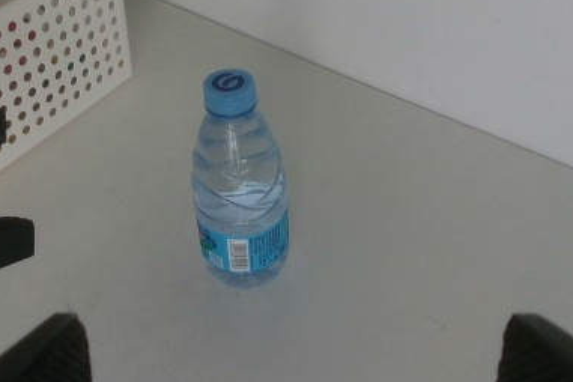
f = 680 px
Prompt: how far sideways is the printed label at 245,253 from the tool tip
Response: 1.6cm to the left

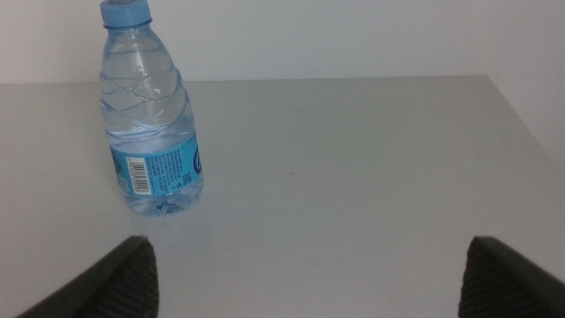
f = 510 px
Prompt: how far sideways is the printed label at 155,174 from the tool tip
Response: 10.4cm to the left

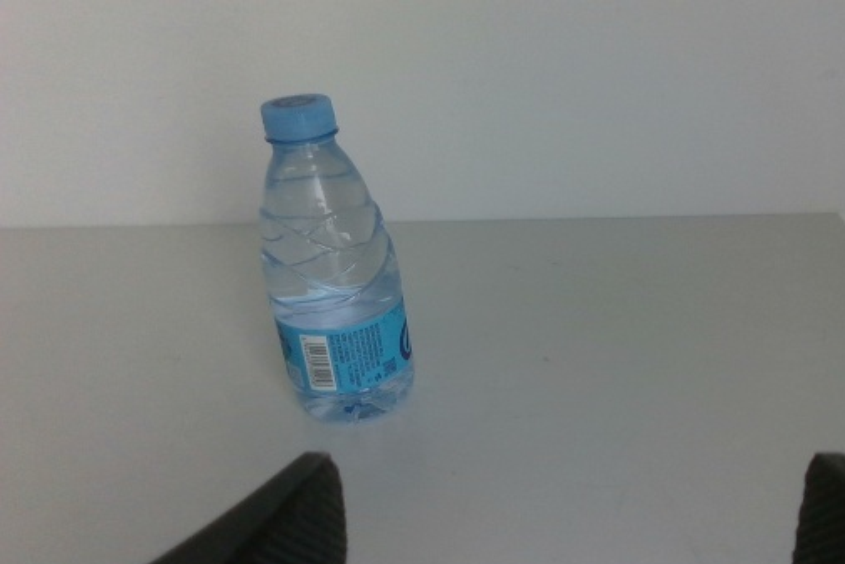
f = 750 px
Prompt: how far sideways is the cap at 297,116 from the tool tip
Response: 11.1cm to the left

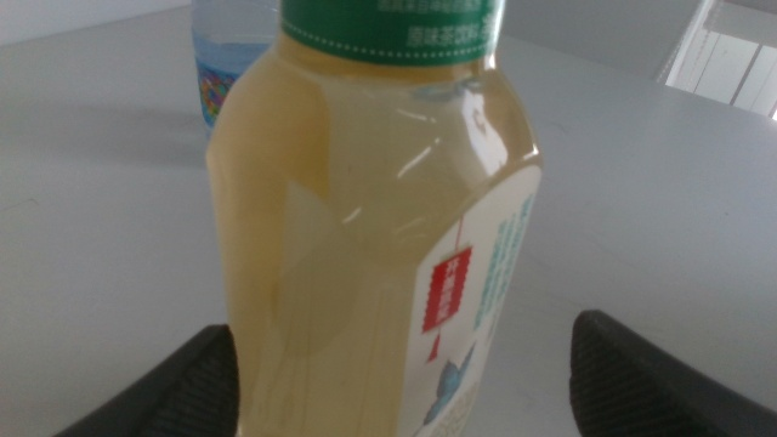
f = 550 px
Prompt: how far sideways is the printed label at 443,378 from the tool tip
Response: 1.8cm to the right

